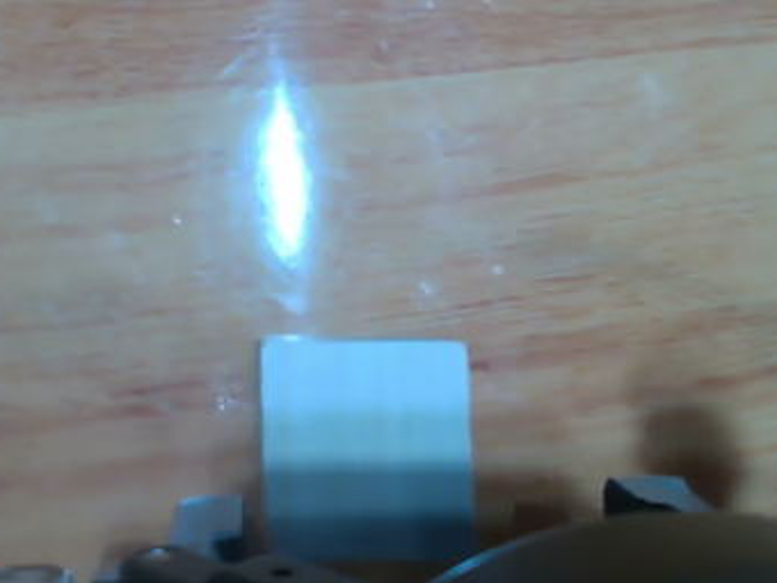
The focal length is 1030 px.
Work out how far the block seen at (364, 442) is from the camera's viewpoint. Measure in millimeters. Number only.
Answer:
288
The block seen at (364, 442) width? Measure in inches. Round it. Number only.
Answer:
2
